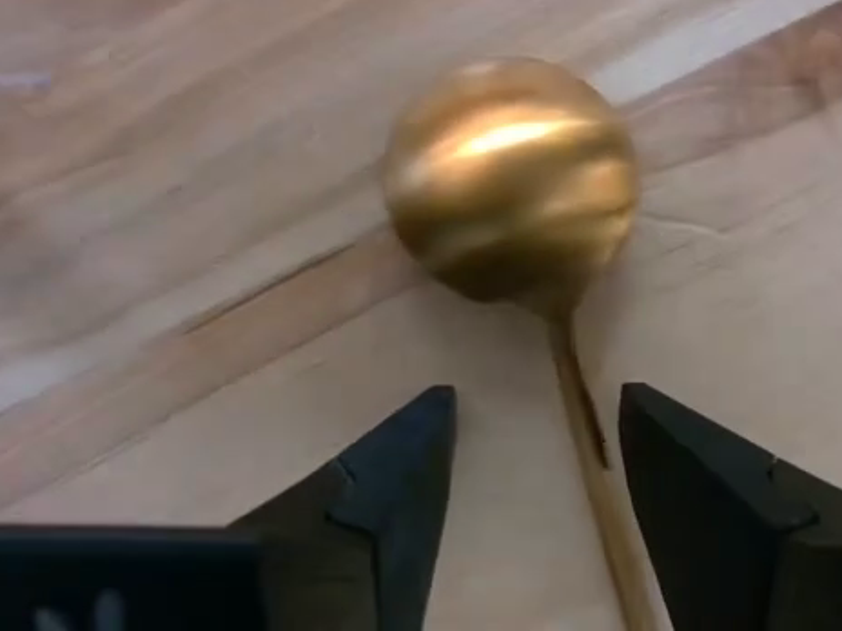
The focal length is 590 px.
To center on the handle @ (625, 570), the arm must translate right.
The arm's lateral step to align the jaws with the gold spoon @ (512, 187) is 0.7 cm to the left.
